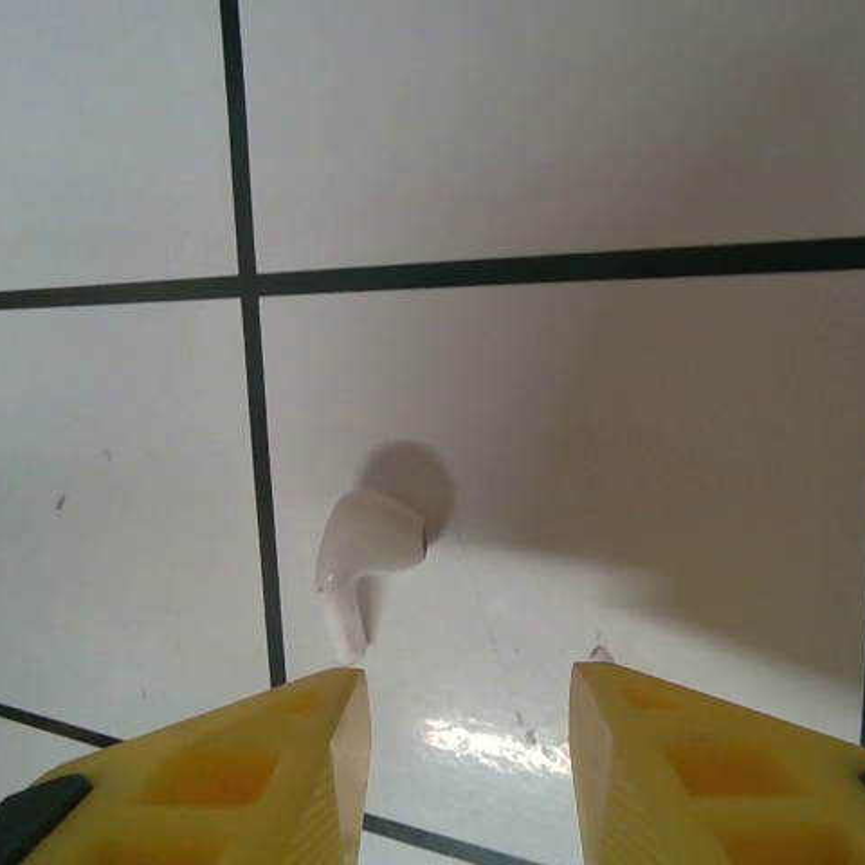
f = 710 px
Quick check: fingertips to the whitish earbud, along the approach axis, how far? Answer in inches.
Approximately 1.3 in
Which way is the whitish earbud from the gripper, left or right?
Left
